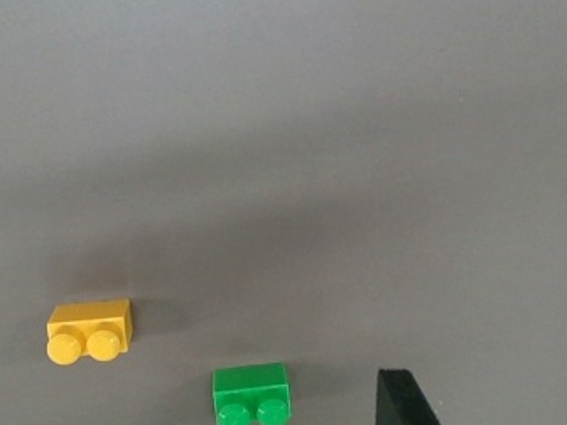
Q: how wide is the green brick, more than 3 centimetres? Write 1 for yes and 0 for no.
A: 1
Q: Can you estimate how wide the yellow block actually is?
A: It measures about 6.8 centimetres.
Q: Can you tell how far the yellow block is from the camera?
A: The yellow block sits about 52.0 centimetres away.
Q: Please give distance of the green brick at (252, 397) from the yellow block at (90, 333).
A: My estimate is 14.4 centimetres.
